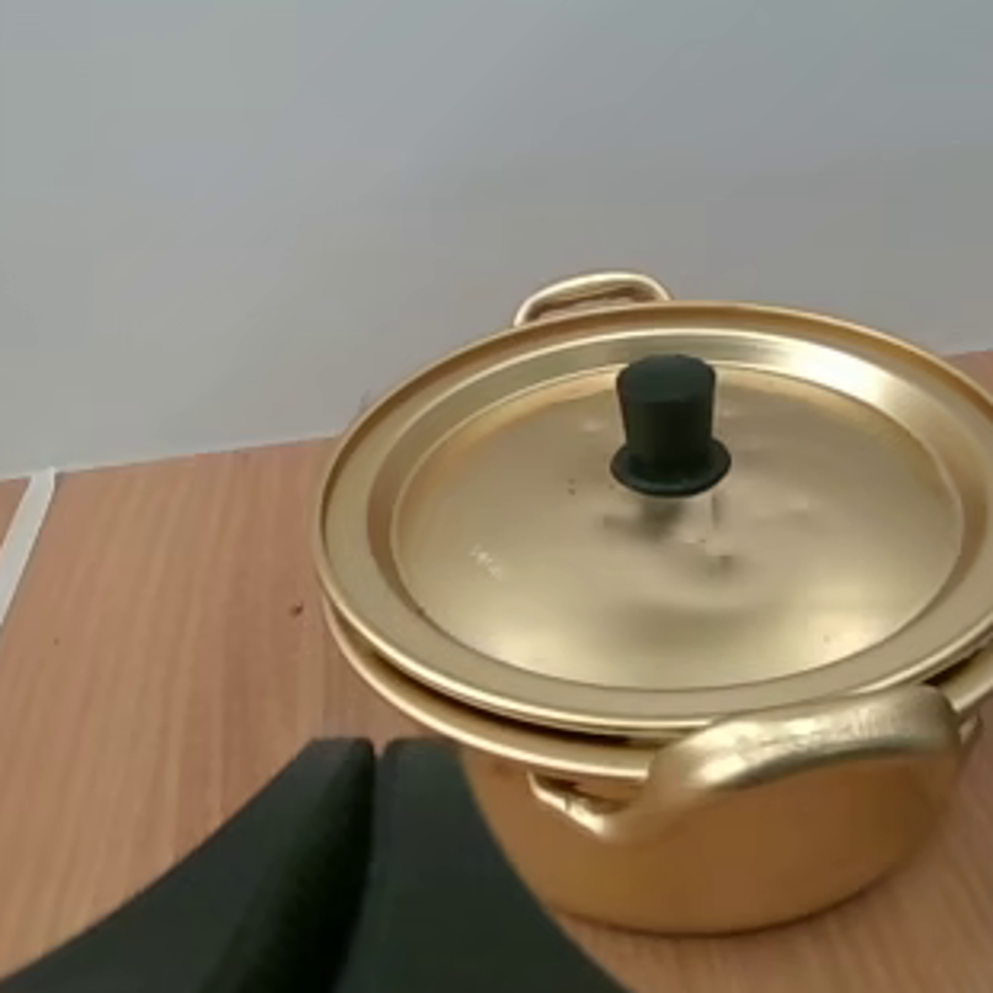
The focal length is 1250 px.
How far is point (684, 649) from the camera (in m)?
0.24
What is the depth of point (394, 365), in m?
0.48
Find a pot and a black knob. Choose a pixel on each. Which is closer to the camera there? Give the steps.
Pot: pixel (710, 649), depth: about 24.3 cm
Black knob: pixel (668, 458), depth: about 27.6 cm
Depths: 24.3 < 27.6
Answer: pot
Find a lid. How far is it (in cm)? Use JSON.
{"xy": [646, 518], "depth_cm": 27.6}
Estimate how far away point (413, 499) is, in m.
0.30
